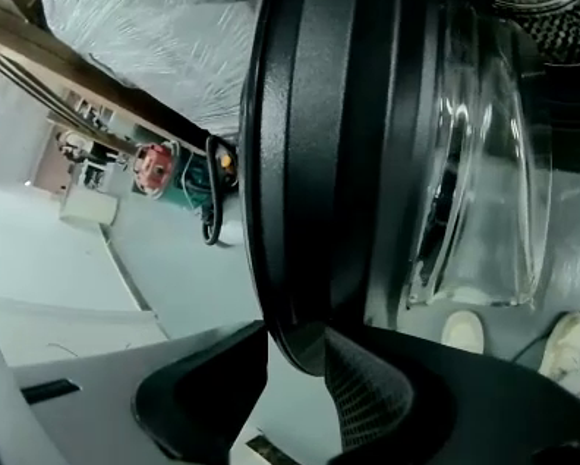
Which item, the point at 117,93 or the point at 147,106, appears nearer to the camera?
the point at 117,93

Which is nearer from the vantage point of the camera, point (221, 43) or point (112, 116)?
point (221, 43)

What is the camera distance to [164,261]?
1.449 metres

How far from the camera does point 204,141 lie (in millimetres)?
1216

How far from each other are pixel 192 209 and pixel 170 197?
0.145 m

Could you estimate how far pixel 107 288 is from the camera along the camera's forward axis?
1444 millimetres

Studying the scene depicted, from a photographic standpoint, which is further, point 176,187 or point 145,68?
point 176,187

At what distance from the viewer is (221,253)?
1116 millimetres

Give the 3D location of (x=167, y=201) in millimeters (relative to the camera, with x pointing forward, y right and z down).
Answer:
(1043, -620, -146)

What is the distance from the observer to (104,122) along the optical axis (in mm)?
1075

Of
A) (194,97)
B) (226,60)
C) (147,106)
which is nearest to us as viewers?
(226,60)

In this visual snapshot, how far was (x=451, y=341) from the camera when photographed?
1.633 ft

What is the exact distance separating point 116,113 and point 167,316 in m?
1.264

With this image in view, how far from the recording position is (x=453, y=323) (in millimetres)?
505

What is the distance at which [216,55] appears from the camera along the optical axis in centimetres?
44.2

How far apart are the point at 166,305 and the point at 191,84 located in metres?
1.324

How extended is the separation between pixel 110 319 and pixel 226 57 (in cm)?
153.4

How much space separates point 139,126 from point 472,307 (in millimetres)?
1753

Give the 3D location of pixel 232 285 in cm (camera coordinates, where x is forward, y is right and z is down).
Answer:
(103.6, -27.4, 25.2)

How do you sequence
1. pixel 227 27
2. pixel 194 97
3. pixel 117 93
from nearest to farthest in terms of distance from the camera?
pixel 227 27
pixel 194 97
pixel 117 93

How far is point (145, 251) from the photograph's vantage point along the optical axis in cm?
167.5

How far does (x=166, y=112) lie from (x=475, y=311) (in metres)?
1.562

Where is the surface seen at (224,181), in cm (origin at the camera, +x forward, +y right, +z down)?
(108.1, -33.2, -25.5)
